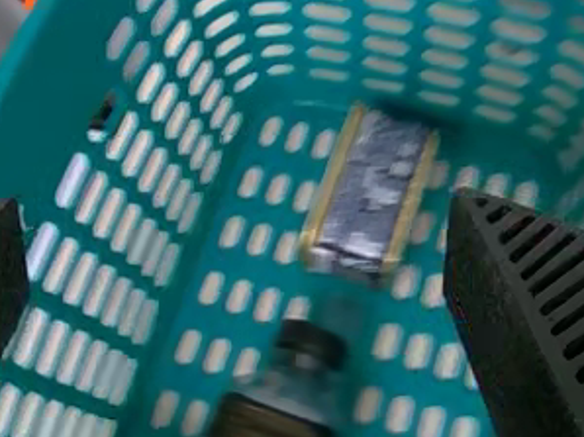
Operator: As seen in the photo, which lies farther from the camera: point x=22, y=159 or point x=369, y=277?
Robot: Point x=369, y=277.
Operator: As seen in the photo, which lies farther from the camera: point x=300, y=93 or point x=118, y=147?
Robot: Point x=300, y=93.
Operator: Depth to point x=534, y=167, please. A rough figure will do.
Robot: 16 in.
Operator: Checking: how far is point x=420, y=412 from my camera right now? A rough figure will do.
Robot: 15 in.
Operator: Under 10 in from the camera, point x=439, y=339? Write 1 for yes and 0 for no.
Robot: 0
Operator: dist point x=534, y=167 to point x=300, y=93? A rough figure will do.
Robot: 5 in.
